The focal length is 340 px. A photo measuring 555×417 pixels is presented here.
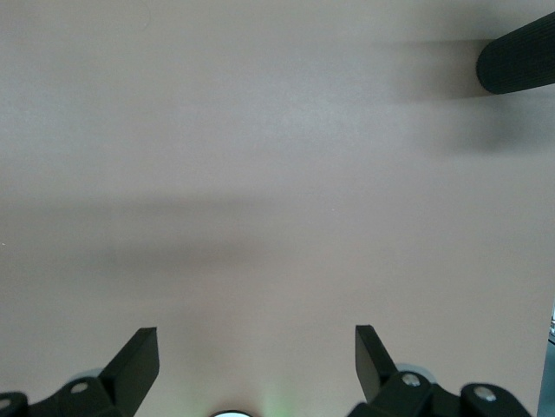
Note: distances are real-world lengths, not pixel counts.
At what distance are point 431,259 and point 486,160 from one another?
21.3 centimetres

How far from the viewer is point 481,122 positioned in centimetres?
61.3

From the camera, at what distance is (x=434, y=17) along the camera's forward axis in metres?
0.57

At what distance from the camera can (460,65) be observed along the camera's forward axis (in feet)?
1.94

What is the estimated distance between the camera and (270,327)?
671mm

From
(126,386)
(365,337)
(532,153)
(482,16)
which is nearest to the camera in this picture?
(126,386)

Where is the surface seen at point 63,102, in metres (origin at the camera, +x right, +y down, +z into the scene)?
(-0.372, -0.186, 0.573)

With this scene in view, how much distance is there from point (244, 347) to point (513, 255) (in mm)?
571

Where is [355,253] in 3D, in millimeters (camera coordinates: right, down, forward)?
(146, 84, 649)

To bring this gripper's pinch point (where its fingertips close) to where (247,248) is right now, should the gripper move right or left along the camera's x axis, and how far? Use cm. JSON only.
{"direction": "left", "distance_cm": 5.0}

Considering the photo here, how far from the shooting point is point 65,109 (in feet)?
1.89

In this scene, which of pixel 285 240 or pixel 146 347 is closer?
pixel 146 347

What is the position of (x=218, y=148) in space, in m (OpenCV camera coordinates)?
(-0.110, -0.110, 0.600)

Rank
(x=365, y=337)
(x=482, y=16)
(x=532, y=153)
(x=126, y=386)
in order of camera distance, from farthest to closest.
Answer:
(x=532, y=153), (x=482, y=16), (x=365, y=337), (x=126, y=386)

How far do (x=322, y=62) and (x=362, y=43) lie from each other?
78 mm

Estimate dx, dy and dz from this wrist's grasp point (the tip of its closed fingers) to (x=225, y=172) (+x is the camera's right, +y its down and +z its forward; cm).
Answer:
(-8.7, -12.7, 44.5)

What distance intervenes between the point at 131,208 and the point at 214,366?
35.6 centimetres

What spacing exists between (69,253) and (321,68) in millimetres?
571

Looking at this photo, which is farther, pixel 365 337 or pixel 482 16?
pixel 482 16

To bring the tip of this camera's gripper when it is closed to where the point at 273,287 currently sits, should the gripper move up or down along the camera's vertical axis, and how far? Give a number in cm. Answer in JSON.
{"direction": "down", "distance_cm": 9.2}

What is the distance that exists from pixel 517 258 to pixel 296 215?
0.46 metres

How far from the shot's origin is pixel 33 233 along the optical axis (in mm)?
613

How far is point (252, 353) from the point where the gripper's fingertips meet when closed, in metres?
0.57

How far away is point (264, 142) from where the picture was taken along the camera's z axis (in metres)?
0.60

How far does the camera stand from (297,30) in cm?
56.9

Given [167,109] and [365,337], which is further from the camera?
[167,109]

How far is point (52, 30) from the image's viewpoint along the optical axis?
1.806ft
